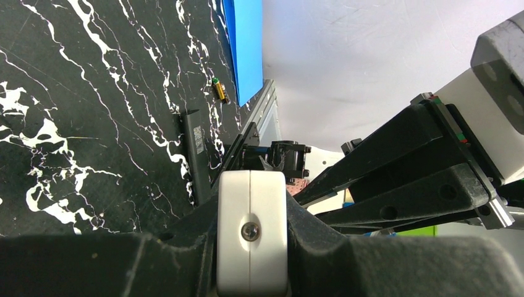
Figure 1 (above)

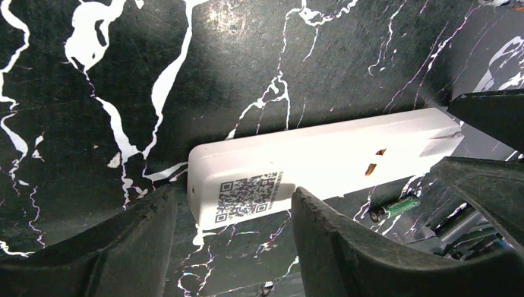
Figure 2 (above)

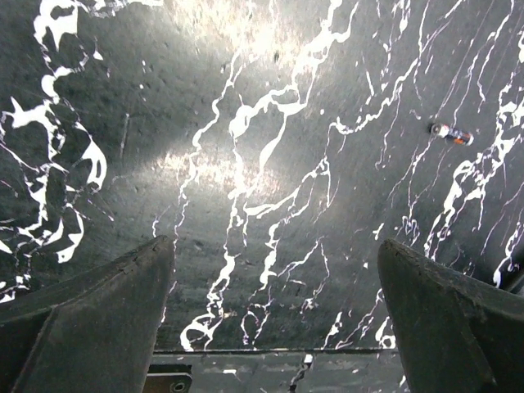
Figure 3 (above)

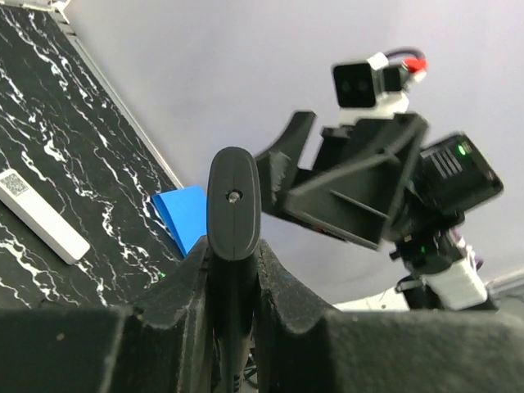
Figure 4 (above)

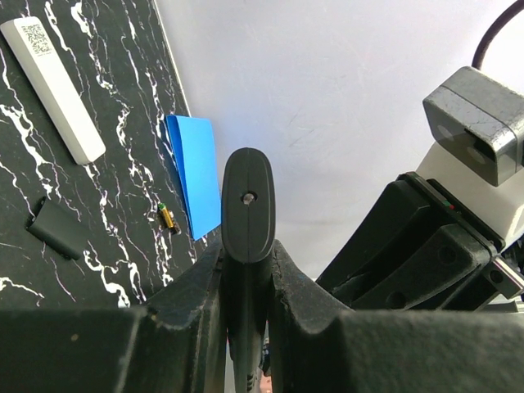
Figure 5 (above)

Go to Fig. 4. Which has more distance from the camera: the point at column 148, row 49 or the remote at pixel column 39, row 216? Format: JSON {"value": "point at column 148, row 49"}
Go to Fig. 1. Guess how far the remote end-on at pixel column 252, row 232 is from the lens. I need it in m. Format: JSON {"value_m": 0.081}
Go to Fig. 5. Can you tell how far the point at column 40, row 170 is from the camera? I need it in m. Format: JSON {"value_m": 0.343}
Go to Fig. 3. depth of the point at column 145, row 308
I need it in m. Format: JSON {"value_m": 0.122}
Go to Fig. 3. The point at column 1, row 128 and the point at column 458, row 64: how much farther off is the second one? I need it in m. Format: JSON {"value_m": 0.082}
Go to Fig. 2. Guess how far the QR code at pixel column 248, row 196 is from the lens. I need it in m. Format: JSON {"value_m": 0.138}
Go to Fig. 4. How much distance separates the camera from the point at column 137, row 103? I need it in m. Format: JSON {"value_m": 0.829}
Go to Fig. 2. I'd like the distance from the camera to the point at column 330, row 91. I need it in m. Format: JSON {"value_m": 0.152}
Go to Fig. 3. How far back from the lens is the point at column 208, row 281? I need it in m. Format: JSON {"value_m": 0.265}
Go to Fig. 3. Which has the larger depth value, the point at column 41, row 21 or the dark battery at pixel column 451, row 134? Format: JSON {"value": "dark battery at pixel column 451, row 134"}
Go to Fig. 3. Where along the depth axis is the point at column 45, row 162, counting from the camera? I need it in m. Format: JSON {"value_m": 0.197}
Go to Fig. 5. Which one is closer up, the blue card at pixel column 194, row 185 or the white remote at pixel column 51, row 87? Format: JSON {"value": "white remote"}
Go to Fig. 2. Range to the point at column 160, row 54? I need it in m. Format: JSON {"value_m": 0.104}
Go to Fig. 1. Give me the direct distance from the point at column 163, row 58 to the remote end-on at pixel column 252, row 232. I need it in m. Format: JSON {"value_m": 0.323}
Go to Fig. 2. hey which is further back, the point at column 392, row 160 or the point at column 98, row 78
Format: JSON {"value": "point at column 392, row 160"}
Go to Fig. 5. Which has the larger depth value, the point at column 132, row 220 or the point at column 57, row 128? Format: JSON {"value": "point at column 132, row 220"}
